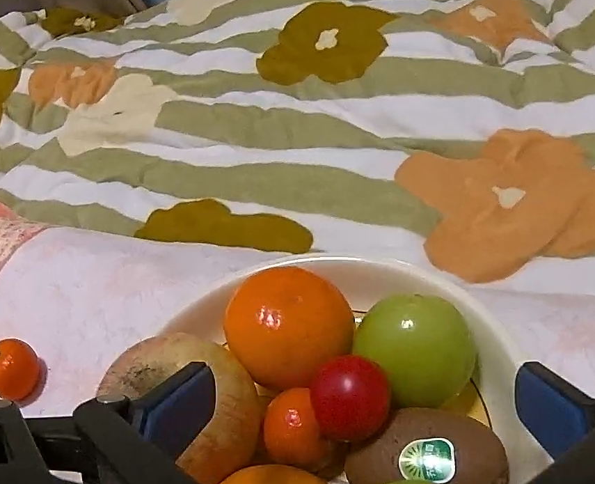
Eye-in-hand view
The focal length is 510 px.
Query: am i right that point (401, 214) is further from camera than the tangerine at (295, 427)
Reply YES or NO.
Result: YES
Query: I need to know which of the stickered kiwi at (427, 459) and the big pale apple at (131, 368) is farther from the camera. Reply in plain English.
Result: Between the stickered kiwi at (427, 459) and the big pale apple at (131, 368), the one lying at greater depth is the big pale apple.
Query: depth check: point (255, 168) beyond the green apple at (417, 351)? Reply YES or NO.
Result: YES
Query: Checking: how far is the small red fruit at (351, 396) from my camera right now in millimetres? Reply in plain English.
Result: The camera is separated from the small red fruit at (351, 396) by 189 millimetres.
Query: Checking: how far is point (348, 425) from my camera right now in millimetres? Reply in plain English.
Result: Point (348, 425) is at a depth of 189 millimetres.
